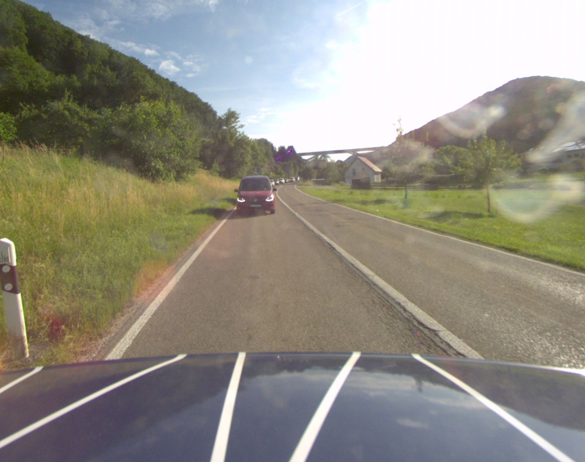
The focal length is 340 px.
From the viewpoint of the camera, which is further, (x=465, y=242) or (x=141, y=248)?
(x=465, y=242)

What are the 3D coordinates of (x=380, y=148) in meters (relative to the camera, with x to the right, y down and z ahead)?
(7.35, -7.23, 30.15)

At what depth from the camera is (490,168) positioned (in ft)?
63.6

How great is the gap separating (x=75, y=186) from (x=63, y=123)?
29.3 metres

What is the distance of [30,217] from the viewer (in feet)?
22.0

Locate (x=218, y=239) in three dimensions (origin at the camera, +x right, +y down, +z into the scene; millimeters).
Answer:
(-2164, 246, 9527)

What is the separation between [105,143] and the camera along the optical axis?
20273 mm

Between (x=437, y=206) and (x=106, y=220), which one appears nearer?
(x=106, y=220)

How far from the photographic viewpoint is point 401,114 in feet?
96.3

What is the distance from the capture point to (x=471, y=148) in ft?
63.6

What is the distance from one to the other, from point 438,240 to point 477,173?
12115 mm

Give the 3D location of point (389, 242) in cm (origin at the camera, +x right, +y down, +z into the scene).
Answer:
(229, 25, 896)

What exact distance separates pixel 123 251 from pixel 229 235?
12.8 ft

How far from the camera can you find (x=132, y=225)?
9.55 metres

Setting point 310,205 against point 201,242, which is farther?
point 310,205

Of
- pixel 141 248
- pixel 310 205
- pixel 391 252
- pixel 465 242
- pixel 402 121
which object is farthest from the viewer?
pixel 402 121

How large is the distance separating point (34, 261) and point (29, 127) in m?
35.9

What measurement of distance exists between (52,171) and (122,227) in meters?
5.81

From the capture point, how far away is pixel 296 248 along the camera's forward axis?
8447 millimetres

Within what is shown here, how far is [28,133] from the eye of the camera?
29.9m

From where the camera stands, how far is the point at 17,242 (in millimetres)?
5328

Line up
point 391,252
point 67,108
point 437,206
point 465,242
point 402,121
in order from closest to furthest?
point 391,252 → point 465,242 → point 437,206 → point 402,121 → point 67,108

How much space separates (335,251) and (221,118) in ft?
185
